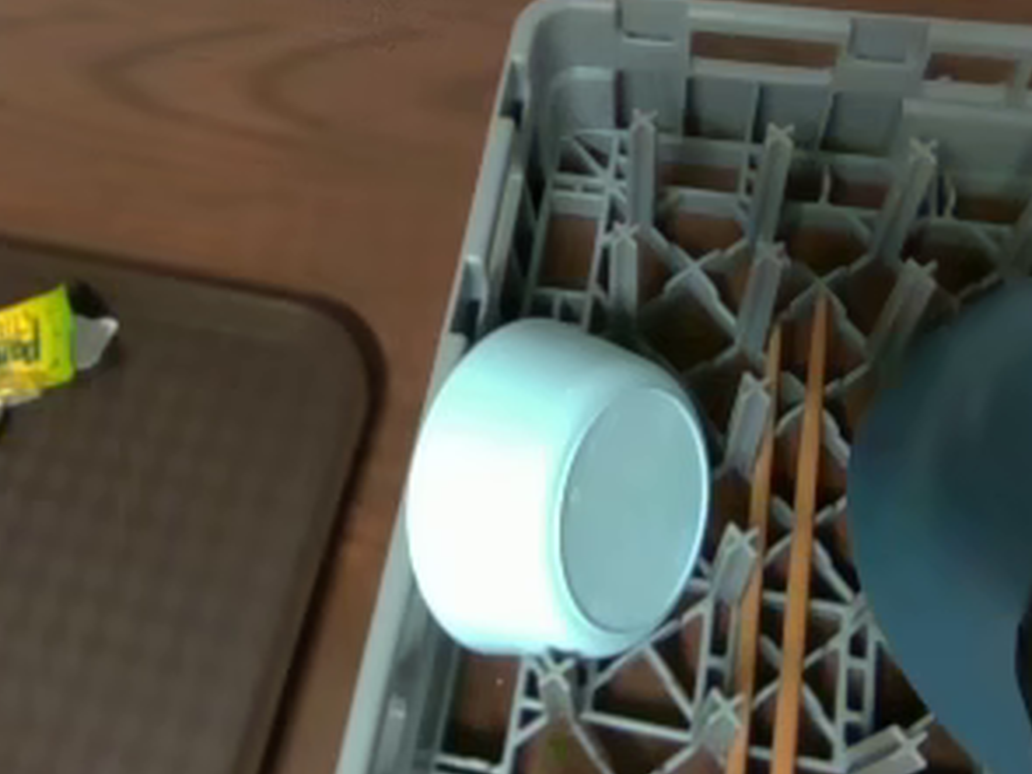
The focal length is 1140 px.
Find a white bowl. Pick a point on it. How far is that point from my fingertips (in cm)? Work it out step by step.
Where the fingertips would meet: pixel (441, 646), depth ~ 9.5 cm
White bowl: pixel (561, 474), depth ~ 35.3 cm
Forward = object depth - fingertip depth = 35.3 - 9.5 = 25.8 cm
Right of the fingertips ~ 3.7 cm
Down from the fingertips ~ 4.1 cm
Total distance = sqrt(forward**2 + right**2 + down**2) = sqrt(25.8**2 + 3.7**2 + 4.1**2) = 26.4 cm
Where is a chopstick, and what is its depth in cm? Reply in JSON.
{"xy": [771, 439], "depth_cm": 45.4}
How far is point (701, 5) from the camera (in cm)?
47.6
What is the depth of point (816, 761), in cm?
40.3
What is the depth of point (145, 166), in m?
0.593
